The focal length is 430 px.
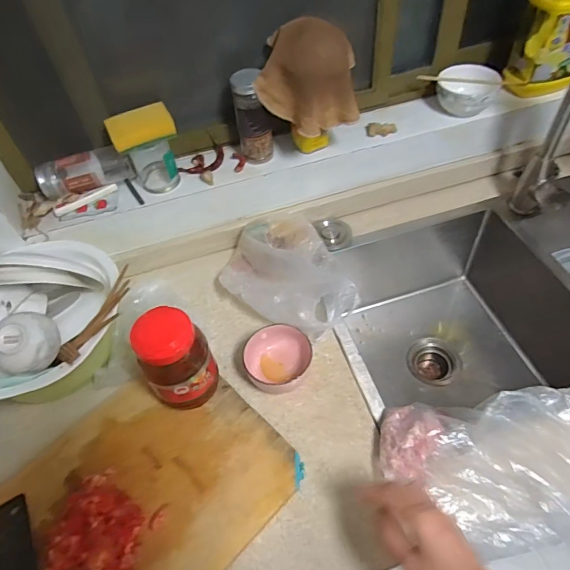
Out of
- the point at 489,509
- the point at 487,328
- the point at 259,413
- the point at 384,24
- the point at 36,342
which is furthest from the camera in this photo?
the point at 487,328

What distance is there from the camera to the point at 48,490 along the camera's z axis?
0.570 meters

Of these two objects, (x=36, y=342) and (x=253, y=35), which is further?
(x=253, y=35)

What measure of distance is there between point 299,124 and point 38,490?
65.0 centimetres

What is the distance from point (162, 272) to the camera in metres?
0.814

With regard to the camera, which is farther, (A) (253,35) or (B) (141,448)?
(A) (253,35)

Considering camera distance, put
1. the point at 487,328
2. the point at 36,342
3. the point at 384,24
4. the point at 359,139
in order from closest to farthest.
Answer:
the point at 36,342, the point at 384,24, the point at 359,139, the point at 487,328

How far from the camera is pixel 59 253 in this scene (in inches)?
26.65

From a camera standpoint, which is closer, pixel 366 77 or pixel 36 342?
pixel 36 342

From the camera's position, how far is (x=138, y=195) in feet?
2.490

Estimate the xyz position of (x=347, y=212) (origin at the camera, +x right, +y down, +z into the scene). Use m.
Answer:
(0.130, -0.149, 0.885)

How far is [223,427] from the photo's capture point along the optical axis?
614 mm

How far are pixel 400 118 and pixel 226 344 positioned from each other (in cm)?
55.2

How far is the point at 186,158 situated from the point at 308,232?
269 mm

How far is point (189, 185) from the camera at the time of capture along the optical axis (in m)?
0.767

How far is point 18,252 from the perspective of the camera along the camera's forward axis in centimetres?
64.9

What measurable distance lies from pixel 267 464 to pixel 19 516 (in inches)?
12.98

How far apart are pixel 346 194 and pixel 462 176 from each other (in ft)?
0.818

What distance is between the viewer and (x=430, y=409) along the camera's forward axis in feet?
2.024

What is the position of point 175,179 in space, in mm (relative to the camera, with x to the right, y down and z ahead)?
(-200, -192, 782)

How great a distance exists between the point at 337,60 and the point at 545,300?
570 mm

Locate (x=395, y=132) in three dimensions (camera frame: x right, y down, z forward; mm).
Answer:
(210, -291, 818)

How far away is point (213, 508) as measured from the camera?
0.553 meters
